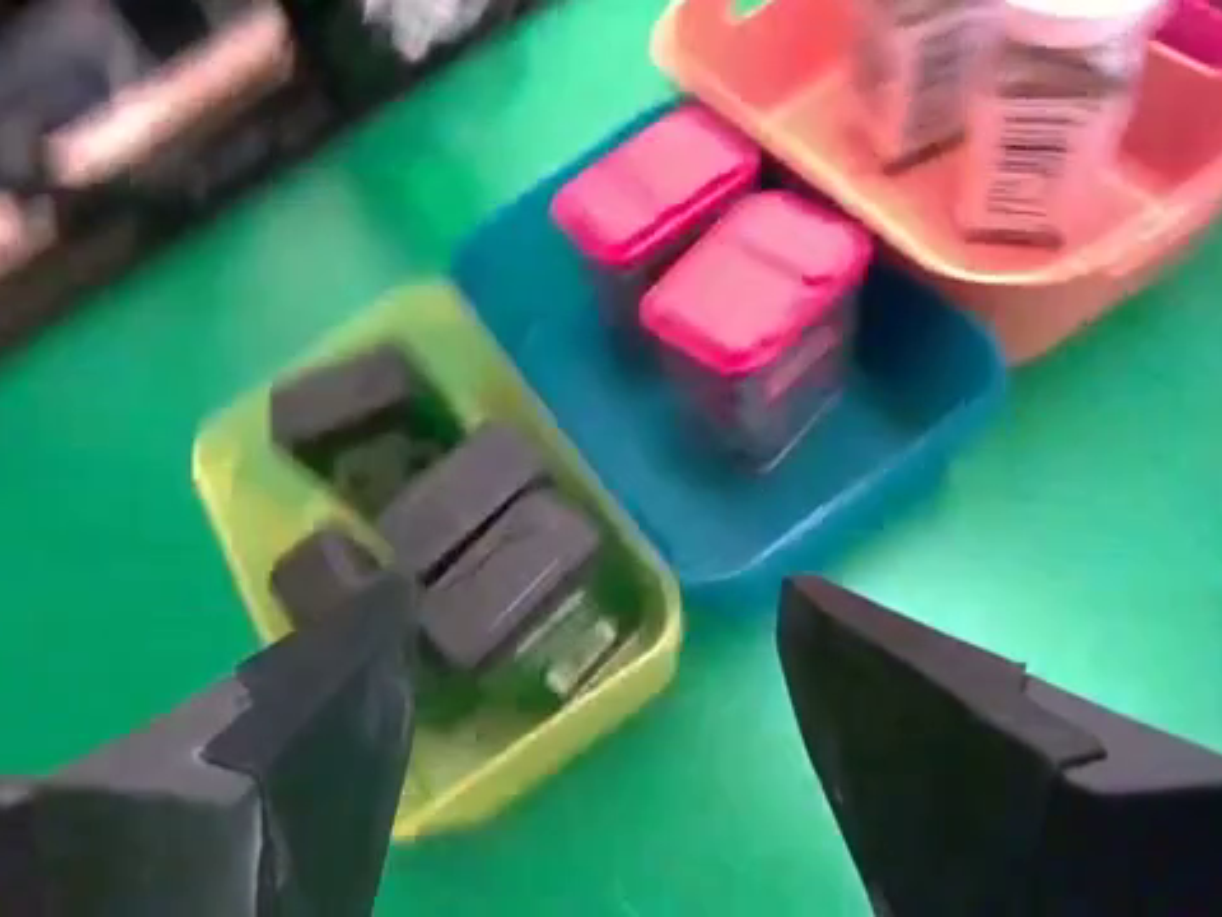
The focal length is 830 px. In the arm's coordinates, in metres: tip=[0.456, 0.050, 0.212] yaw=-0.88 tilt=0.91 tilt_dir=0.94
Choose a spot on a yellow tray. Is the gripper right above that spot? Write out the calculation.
Yellow tray: pixel (253, 485)
Where the gripper would land: (736, 804)
Offset right in the image ≈ -0.186 m
Offset up in the image ≈ 0.130 m
Image right, in the arm's axes = (cos(yaw), sin(yaw)) = (cos(-0.88), sin(-0.88)) = (0.637, -0.771)
Image up, in the arm's axes = (-sin(yaw), cos(yaw)) = (0.771, 0.637)
Move = offset right × image right + offset up × image up = -0.186 × (0.637, -0.771) + 0.130 × (0.771, 0.637) = (-0.018, 0.226) m
New position = tip + move = (0.456, 0.050) + (-0.018, 0.226) = (0.438, 0.276) m
Distance to move = √((-0.018)² + 0.226²) = 0.227 m
Lined up (within 0.02 m)? 0.227 ≥ 0.02, so no
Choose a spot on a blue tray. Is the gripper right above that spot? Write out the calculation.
Blue tray: pixel (899, 419)
Where the gripper would land: (736, 804)
Offset right in the image ≈ 0.081 m
Offset up in the image ≈ 0.139 m
Image right, in the arm's axes = (cos(yaw), sin(yaw)) = (cos(-0.88), sin(-0.88)) = (0.637, -0.771)
Image up, in the arm's axes = (-sin(yaw), cos(yaw)) = (0.771, 0.637)
Move = offset right × image right + offset up × image up = 0.081 × (0.637, -0.771) + 0.139 × (0.771, 0.637) = (0.159, 0.026) m
New position = tip + move = (0.456, 0.050) + (0.159, 0.026) = (0.615, 0.076) m
Distance to move = √(0.159² + 0.026²) = 0.161 m
Lined up (within 0.02 m)? 0.161 ≥ 0.02, so no
